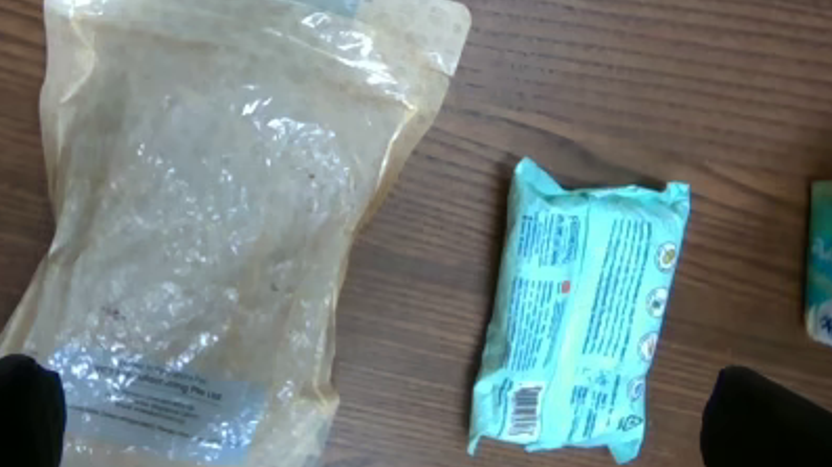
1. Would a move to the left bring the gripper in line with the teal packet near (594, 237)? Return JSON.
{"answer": false}
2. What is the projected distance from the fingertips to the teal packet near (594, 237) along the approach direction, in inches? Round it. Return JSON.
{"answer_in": 6}
